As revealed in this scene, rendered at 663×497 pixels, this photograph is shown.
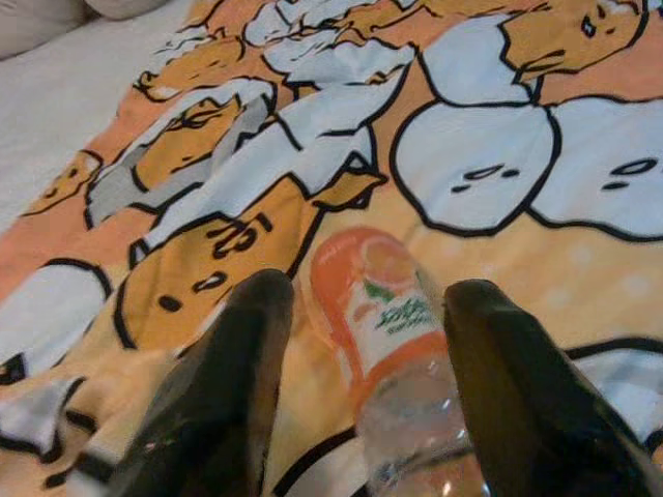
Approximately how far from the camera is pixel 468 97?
0.328 metres

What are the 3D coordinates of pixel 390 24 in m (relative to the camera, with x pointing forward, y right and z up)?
(0.464, 0.062, 0.250)

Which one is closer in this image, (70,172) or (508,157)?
(508,157)

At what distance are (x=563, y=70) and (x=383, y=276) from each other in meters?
0.253

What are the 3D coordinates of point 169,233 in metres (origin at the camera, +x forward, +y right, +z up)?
(0.303, -0.118, 0.012)

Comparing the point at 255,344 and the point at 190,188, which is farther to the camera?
the point at 190,188

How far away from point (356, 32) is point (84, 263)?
14.38 inches

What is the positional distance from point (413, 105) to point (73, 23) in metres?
0.918

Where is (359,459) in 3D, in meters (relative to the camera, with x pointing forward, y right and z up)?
(0.169, 0.010, -0.084)

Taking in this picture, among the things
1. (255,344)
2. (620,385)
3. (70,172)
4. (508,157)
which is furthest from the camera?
(70,172)

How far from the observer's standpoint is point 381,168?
298mm

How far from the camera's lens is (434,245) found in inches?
9.45

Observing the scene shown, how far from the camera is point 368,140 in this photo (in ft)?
1.040

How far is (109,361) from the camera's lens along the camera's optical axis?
18.8 centimetres

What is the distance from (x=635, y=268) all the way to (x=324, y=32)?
0.430 m

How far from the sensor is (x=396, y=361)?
0.160 metres

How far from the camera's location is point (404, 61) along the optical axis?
1.296 ft

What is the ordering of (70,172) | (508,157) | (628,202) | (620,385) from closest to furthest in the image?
1. (620,385)
2. (628,202)
3. (508,157)
4. (70,172)

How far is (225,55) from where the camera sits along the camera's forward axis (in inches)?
21.14

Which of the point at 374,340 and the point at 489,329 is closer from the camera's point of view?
the point at 489,329

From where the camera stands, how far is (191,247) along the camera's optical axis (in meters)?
0.285

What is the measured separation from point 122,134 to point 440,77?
34.4cm

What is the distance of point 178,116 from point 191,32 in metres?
0.289
